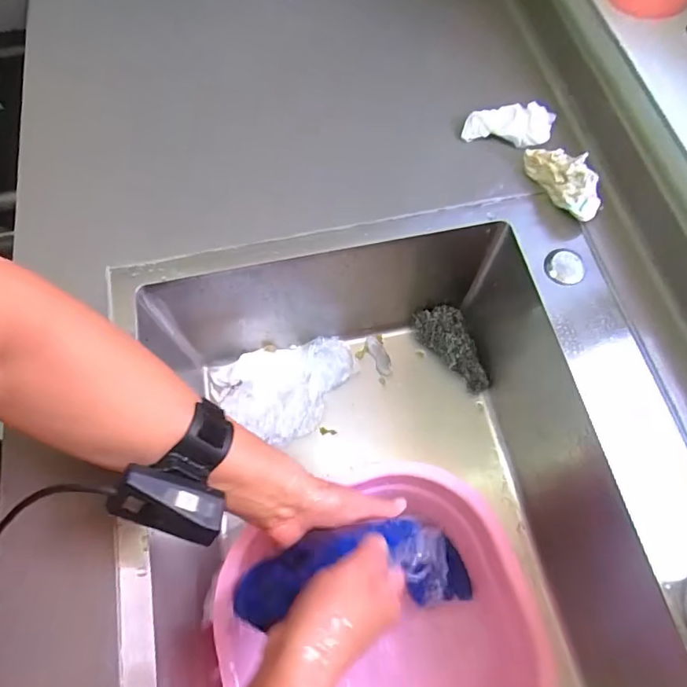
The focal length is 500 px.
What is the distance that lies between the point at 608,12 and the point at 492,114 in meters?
0.152

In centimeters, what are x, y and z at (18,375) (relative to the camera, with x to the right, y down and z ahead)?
(-18.0, 1.8, 27.5)

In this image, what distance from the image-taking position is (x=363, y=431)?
2.069 feet

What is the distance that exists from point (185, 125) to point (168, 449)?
101.3 cm

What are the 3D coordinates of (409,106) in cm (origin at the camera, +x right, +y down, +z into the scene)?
(12.0, -43.4, 91.1)

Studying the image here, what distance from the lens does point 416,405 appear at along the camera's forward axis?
62.2 centimetres

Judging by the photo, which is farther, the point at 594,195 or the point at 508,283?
the point at 508,283

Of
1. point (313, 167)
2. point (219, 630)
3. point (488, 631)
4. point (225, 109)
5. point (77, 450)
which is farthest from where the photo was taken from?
point (313, 167)

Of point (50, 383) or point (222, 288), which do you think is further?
point (222, 288)

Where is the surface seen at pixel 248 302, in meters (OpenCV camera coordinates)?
(-0.102, -0.045, 0.538)

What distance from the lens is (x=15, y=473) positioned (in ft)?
1.256

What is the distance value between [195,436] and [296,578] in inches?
4.81

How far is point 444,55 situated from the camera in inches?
30.53

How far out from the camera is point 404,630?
0.503m

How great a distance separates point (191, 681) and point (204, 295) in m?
0.349

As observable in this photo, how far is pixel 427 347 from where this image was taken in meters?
0.619

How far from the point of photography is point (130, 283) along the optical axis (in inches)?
18.29

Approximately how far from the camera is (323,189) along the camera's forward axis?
1195 mm

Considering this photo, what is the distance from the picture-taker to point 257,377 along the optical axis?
1.972 ft

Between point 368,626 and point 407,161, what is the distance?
0.883 metres

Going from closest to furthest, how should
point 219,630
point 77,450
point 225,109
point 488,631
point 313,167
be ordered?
1. point 77,450
2. point 219,630
3. point 488,631
4. point 225,109
5. point 313,167

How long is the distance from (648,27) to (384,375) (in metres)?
0.442
